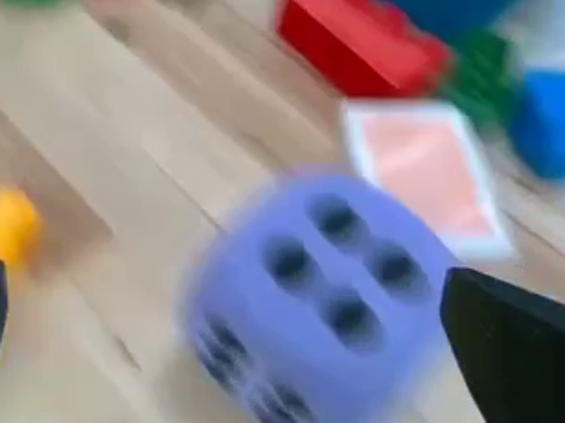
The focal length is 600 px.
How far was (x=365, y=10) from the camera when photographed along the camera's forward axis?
369mm

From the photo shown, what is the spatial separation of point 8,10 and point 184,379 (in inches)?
10.31

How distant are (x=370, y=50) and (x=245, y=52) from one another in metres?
0.08

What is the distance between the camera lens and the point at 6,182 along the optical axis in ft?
0.96

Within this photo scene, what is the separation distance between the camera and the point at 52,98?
32.7 cm

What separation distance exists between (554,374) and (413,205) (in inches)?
8.89

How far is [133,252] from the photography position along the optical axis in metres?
0.29

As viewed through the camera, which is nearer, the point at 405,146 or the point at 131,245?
the point at 131,245

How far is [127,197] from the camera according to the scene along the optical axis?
0.30 m

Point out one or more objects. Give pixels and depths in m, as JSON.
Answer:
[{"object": "die", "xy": [321, 304], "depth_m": 0.204}]

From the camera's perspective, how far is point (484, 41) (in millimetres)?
384

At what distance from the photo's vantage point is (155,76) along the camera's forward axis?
1.151 ft

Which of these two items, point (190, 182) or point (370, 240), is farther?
point (190, 182)

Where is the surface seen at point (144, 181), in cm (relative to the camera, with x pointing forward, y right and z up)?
(31.0, -7.3, 1.6)

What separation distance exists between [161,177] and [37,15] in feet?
0.49

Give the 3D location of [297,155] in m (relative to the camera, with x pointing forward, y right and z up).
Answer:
(0.339, 0.007, 0.031)

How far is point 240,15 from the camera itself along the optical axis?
1.292 feet

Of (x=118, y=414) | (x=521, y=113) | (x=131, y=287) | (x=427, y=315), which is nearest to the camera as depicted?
(x=427, y=315)
